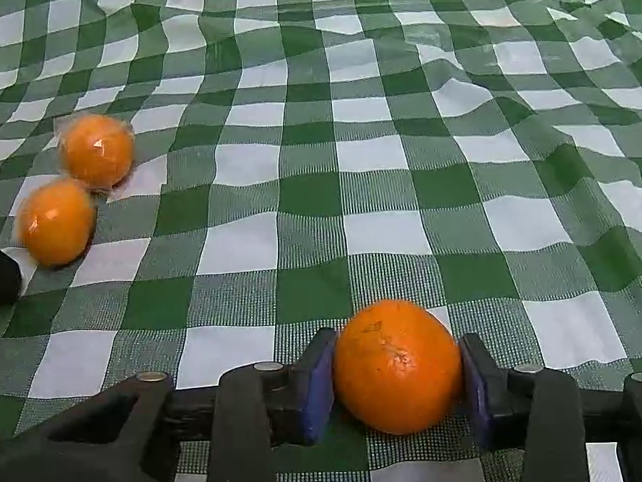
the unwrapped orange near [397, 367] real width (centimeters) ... 3.3
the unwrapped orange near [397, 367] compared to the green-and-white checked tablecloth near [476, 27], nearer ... unwrapped orange
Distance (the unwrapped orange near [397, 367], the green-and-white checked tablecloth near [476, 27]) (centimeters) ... 32.0
